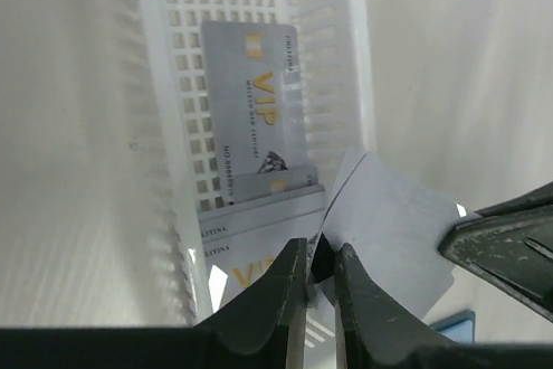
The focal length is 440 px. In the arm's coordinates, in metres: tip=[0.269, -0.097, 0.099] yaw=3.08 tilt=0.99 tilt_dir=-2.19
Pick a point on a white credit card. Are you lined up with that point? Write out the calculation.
White credit card: pixel (250, 58)
Where the gripper would land if lowered straight down: (317, 254)
Error right in the image ~ 0.018 m, after correcting for the viewing angle (in raw pixels, the point is left of the landing spot)
Error up in the image ~ 0.081 m
Image right, in the arm's axes = (cos(yaw), sin(yaw)) = (cos(3.08), sin(3.08)) = (-0.998, 0.062)
Image up, in the arm's axes = (-sin(yaw), cos(yaw)) = (-0.062, -0.998)
Move = error right * image right + error up * image up = 0.018 * (-0.998, 0.062) + 0.081 * (-0.062, -0.998) = (-0.023, -0.080) m
New position = tip + move = (0.269, -0.097) + (-0.023, -0.080) = (0.246, -0.177) m
Length of the move = sqrt((-0.023)**2 + (-0.080)**2) = 0.083 m
Lined up (within 0.02 m)? 0.083 >= 0.02, so no
